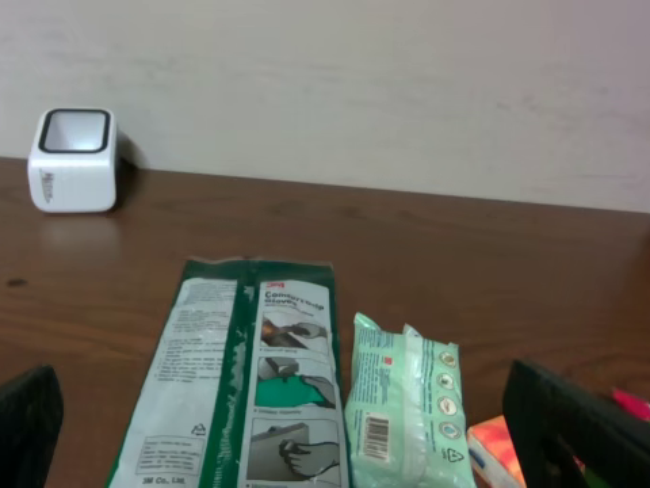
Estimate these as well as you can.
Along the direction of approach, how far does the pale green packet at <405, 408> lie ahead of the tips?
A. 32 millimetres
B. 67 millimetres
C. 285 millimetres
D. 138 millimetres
D

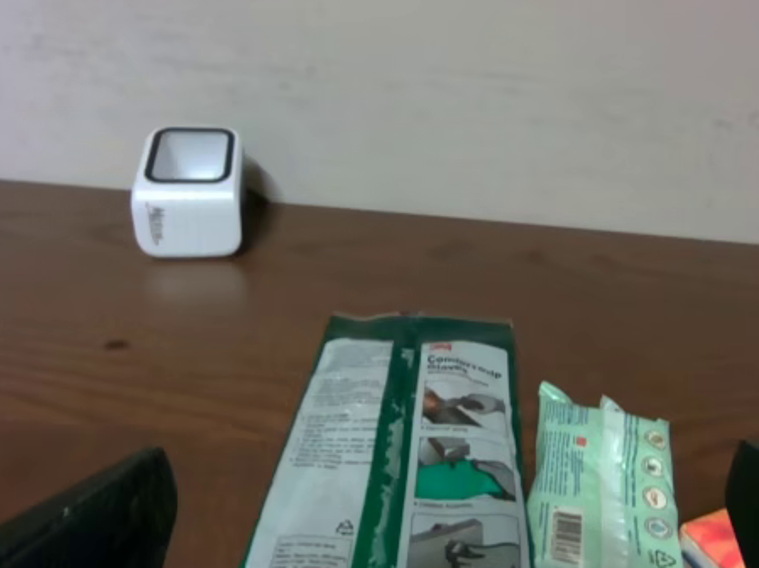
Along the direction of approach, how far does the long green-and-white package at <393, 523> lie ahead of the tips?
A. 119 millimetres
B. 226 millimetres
A

